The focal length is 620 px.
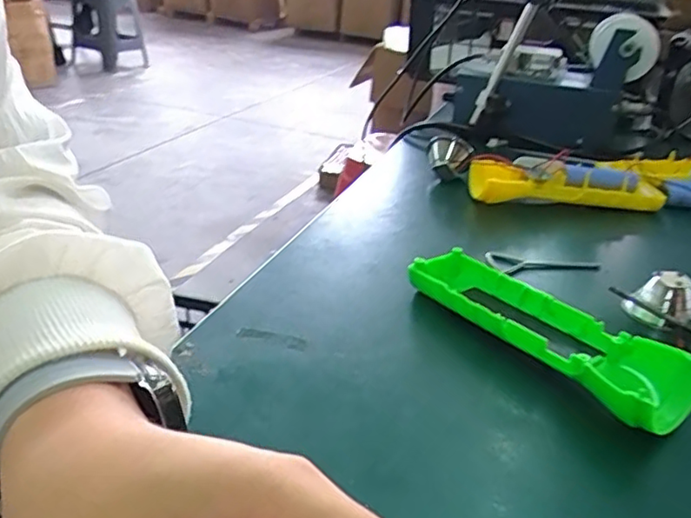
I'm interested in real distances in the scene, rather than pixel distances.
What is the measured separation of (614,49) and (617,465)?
20.53 inches

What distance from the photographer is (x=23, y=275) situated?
0.23 m

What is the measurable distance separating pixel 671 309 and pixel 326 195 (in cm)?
226.9

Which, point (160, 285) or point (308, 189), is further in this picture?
point (308, 189)

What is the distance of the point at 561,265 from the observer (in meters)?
0.41

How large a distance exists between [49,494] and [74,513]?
0.44 inches

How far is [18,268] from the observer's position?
0.745 feet

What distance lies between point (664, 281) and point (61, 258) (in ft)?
1.04

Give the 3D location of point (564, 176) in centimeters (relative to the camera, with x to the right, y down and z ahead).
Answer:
(18.4, -6.9, 50.6)

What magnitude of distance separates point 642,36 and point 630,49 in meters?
0.02

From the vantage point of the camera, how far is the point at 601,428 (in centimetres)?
26.8

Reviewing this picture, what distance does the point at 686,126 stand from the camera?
2.475 feet

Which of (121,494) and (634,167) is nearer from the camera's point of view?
(121,494)

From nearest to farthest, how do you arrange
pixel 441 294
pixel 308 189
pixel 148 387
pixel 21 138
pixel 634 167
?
pixel 148 387
pixel 21 138
pixel 441 294
pixel 634 167
pixel 308 189

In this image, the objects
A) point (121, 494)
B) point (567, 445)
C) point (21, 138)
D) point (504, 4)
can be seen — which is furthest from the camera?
point (504, 4)

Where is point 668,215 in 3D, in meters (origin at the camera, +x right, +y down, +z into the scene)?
(0.278, -0.037, 0.511)

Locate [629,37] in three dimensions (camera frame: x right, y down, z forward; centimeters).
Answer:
(29.1, -22.7, 61.3)

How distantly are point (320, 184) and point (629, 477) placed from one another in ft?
7.98

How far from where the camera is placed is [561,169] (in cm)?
50.8

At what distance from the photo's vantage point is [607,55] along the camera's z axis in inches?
25.64

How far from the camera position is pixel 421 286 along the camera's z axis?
361mm

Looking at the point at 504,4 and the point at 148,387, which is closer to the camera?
the point at 148,387

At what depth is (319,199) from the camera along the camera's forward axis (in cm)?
253.4
